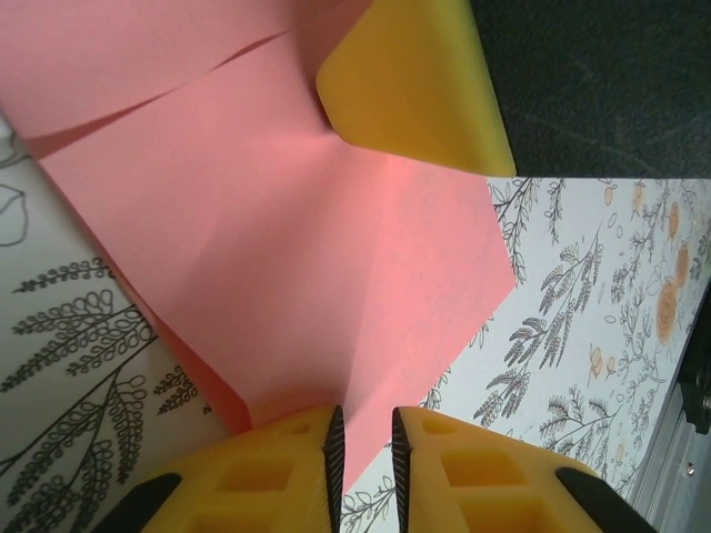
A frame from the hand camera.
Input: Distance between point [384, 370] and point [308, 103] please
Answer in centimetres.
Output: 6.4 centimetres
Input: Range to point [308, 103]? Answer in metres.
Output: 0.088 metres
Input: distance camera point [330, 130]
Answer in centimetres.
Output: 9.2 centimetres
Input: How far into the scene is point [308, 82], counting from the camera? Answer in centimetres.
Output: 8.8 centimetres
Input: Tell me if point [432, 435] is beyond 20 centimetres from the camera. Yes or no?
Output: No
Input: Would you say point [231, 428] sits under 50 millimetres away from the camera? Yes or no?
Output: No
